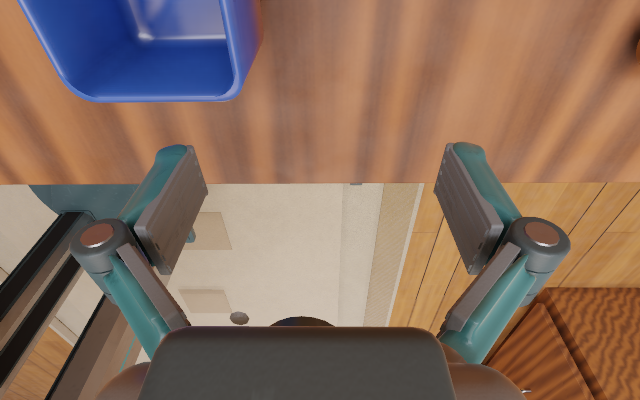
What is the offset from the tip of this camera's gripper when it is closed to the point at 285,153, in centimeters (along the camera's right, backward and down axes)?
(-2.2, -7.9, -1.7)

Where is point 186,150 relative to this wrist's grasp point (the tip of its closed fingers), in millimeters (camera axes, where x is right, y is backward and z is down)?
(-50, 11, -5)

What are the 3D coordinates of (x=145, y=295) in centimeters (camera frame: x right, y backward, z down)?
(-4.2, -8.0, 2.3)

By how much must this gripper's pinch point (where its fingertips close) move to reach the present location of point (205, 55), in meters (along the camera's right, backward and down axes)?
(-0.054, -0.020, -0.055)

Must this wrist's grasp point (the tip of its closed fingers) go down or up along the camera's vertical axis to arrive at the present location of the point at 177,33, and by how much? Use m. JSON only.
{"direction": "up", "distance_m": 0.069}

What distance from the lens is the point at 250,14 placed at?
0.133 m

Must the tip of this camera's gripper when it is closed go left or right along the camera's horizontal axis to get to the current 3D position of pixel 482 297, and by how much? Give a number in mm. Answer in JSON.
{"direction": "right", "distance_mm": 38}

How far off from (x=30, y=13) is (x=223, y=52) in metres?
0.071

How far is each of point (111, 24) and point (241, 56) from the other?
74 millimetres

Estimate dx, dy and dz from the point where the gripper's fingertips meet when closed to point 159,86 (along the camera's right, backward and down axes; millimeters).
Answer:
(-63, 5, -32)

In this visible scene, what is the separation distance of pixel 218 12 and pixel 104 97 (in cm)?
6.7

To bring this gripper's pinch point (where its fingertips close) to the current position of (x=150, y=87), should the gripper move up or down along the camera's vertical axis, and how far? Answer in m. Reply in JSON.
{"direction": "up", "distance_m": 0.031}

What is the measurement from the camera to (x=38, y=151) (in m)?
0.216

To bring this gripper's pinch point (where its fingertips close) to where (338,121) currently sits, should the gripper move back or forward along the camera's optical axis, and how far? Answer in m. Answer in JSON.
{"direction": "forward", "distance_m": 0.063}

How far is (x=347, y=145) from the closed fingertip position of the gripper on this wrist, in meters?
0.079

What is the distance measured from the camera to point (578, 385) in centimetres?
130.5

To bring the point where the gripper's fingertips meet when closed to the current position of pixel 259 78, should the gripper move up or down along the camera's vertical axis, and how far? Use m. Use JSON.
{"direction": "up", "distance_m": 0.053}

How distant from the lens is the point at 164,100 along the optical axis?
127 millimetres

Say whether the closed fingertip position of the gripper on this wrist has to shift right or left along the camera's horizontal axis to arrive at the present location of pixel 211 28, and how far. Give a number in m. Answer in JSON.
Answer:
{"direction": "left", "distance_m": 0.053}

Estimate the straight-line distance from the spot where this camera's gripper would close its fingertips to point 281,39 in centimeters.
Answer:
7.8
